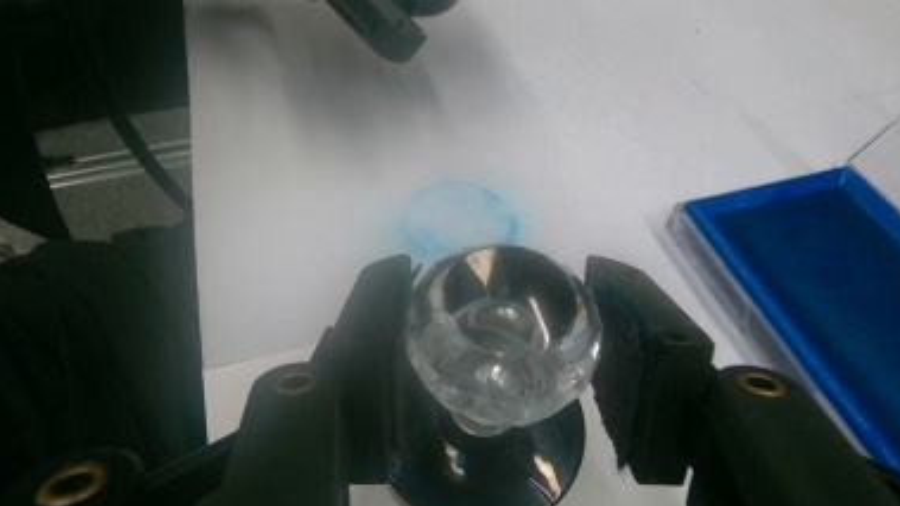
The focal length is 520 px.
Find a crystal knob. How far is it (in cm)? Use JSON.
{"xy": [473, 326], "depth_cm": 9.0}
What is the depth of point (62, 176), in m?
1.044
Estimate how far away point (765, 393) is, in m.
0.069
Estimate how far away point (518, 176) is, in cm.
23.5
